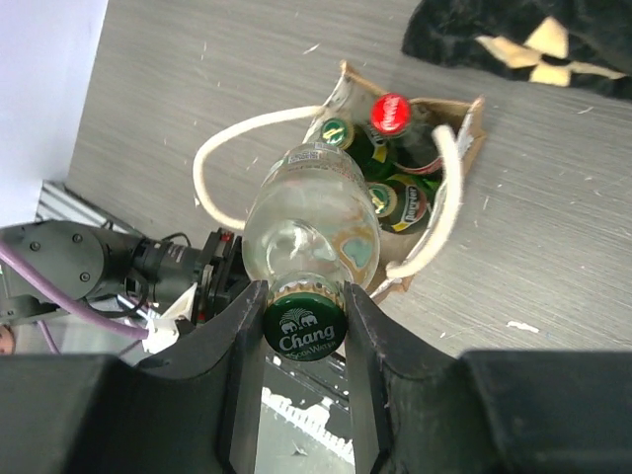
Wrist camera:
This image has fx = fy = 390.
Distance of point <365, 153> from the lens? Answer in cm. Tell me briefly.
The distance from the camera to point <365, 153> is 37.9 centimeters.

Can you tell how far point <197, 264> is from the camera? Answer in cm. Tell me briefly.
In camera coordinates, point <197, 264> has a depth of 32.3 centimeters.

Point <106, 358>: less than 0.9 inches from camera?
No

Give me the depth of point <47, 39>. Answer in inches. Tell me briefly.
The camera is separated from point <47, 39> by 26.2 inches.

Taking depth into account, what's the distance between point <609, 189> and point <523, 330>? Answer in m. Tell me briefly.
Point <523, 330> lies at a distance from point <609, 189> of about 0.179 meters.

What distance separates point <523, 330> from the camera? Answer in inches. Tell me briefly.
The depth of point <523, 330> is 17.7 inches.

